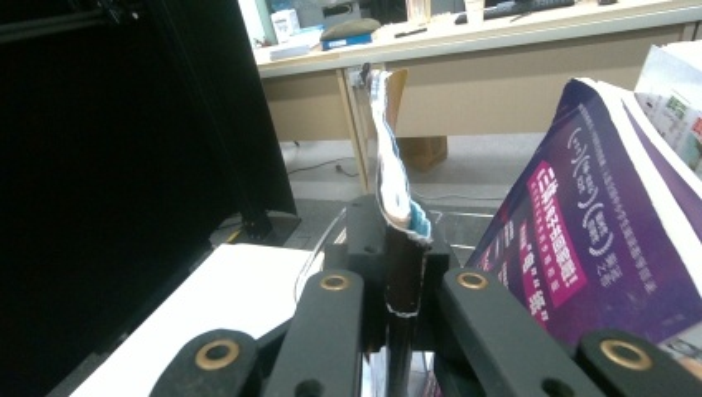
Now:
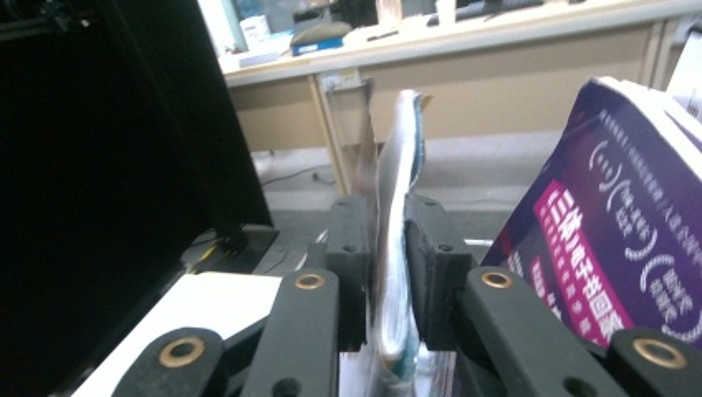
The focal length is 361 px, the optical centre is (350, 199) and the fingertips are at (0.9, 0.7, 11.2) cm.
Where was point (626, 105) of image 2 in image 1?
[595, 98]
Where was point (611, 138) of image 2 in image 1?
[583, 124]
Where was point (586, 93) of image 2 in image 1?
[570, 90]
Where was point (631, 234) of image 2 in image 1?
[583, 192]
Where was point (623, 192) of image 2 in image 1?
[584, 164]
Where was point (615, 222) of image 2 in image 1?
[576, 186]
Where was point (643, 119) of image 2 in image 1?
[604, 109]
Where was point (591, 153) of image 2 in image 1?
[570, 136]
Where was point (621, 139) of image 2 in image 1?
[589, 125]
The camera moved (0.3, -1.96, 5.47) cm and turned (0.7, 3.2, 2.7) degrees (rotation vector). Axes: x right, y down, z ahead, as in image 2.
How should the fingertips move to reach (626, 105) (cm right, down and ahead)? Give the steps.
Match in image 1: (595, 98)
Lens distortion: small
With the camera's turn undone = (595, 98) rotated by (-0.7, -3.2, -2.7) degrees = (561, 96)
Shift in x = 561 - 626 = -65 px
Pixels from centre = 561 - 350 = 211 px
Depth = (focal length * move right - pixels from centre * move ahead) / shift = (361 * 0.3 - 211 * 5.47) / (-65) = (108.3 - 1154.17) / (-65) = -1045.87 / (-65) = 16.1 cm
Right of the camera ~ 12.5 cm
Down from the camera ~ -4.2 cm
Offset = (right, down, depth) - fingertips = (12.5, -4.2, 16.1) - (0.9, 0.7, 11.2) = (11.6, -4.9, 4.9) cm
Is that point where the fingertips would close? no
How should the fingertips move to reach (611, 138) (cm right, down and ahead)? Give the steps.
Match in image 1: (583, 124)
Lens distortion: small
With the camera's turn undone = (583, 124) rotated by (-0.7, -3.2, -2.7) degrees = (551, 121)
Shift in x = 551 - 611 = -60 px
Pixels from centre = 551 - 350 = 201 px
Depth = (focal length * move right - pixels from centre * move ahead) / shift = (361 * 0.3 - 201 * 5.47) / (-60) = (108.3 - 1099.47) / (-60) = -991.17 / (-60) = 16.5 cm
Right of the camera = (x - centre x) * depth / focal length = (611 - 350) * 16.5 / 361 = 11.9 cm
Down from the camera = (y - centre y) * depth / focal length = (138 - 199) * 16.5 / 361 = -2.8 cm
Offset = (right, down, depth) - fingertips = (11.9, -2.8, 16.5) - (0.9, 0.7, 11.2) = (11.0, -3.5, 5.3) cm
Is that point where the fingertips would close? no
